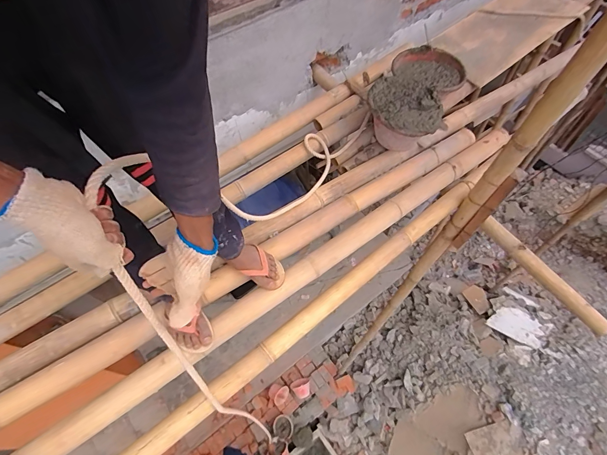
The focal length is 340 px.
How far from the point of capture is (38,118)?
0.47m

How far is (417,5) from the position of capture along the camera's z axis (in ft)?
4.99

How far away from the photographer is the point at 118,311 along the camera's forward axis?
36.19 inches

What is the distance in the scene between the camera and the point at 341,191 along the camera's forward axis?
1138 millimetres

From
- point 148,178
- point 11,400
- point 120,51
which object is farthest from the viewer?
point 11,400

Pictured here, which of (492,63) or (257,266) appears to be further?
(492,63)

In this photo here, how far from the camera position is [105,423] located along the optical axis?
0.81 metres

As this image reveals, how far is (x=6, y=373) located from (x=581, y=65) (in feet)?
4.78

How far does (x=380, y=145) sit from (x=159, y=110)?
100.2cm

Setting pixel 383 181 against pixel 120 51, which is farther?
pixel 383 181

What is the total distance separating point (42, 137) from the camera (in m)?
0.47

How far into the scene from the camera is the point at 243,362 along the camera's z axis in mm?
886

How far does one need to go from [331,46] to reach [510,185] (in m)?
0.90

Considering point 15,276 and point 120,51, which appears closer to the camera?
point 120,51

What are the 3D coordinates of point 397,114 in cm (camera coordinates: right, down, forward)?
(29.8, -35.8, 105.5)

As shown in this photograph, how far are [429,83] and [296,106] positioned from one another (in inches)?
23.55

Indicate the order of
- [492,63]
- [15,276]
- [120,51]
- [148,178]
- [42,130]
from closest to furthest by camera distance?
[120,51] → [42,130] → [148,178] → [15,276] → [492,63]

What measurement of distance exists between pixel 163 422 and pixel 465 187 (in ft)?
3.72

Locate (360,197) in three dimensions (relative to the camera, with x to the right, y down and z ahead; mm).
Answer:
(195, -102, 1133)

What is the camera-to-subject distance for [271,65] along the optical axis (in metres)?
1.28

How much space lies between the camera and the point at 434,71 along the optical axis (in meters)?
1.18

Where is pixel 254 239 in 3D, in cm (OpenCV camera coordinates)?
(-14.8, 3.5, 103.0)

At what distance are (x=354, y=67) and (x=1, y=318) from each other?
1571mm
